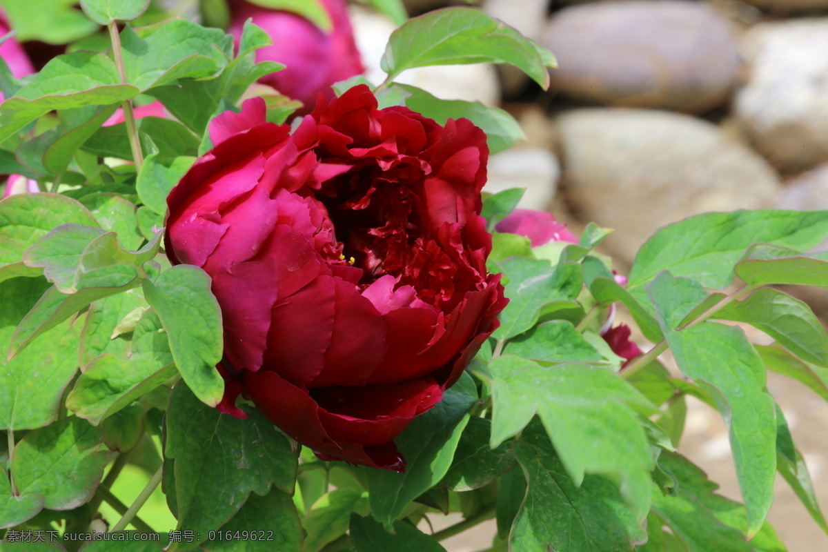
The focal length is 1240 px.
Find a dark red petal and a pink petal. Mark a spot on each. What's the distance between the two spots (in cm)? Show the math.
Dark red petal: at (310, 424), depth ≈ 44.0 cm
Pink petal: at (352, 340), depth ≈ 44.1 cm
Offset across the image ≈ 3.3 cm
Depth offset = 44.1 - 44.0 = 0.1 cm
Distance = √(offset across the image² + depth offset²) = √(3.3² + 0.1²) = 3.3 cm
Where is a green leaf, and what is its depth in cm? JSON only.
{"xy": [734, 403], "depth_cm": 48.2}
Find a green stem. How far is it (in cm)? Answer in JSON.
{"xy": [127, 103], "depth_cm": 52.6}
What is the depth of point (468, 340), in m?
0.452
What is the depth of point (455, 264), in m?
0.468
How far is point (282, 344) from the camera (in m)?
0.437
